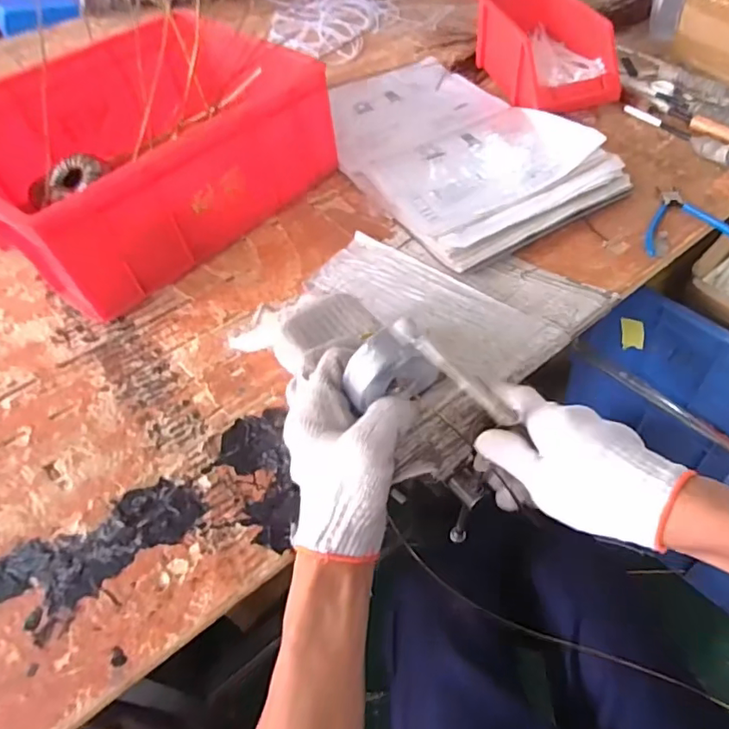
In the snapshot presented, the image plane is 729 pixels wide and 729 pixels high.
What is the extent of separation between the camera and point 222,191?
2.346 ft

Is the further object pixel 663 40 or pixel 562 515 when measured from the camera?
pixel 663 40

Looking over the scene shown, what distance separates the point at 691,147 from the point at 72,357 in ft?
2.834

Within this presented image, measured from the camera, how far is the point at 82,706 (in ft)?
1.470

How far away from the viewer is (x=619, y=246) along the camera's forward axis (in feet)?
2.201

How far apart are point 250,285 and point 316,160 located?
0.212 m

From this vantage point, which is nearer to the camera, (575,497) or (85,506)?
(575,497)

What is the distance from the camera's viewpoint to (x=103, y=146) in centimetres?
88.0

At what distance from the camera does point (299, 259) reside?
0.723 m

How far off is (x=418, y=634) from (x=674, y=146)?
76.7 centimetres

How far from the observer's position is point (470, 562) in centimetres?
66.0

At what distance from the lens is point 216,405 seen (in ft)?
1.963

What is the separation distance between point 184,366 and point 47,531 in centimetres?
19.5

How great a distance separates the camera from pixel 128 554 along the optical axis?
51.4cm

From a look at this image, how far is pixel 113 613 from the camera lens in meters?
0.485

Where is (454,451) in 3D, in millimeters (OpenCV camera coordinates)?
(70, 66, 413)

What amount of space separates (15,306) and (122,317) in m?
0.125

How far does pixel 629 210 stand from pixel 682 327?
178 mm

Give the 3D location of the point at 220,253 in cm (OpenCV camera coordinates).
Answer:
(-17.4, -14.0, 74.6)

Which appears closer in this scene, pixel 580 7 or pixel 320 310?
pixel 320 310

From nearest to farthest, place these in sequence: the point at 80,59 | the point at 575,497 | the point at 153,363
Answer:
the point at 575,497, the point at 153,363, the point at 80,59

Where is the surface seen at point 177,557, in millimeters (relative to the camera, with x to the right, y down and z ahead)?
(-154, 165, 506)

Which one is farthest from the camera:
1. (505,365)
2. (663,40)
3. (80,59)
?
(663,40)
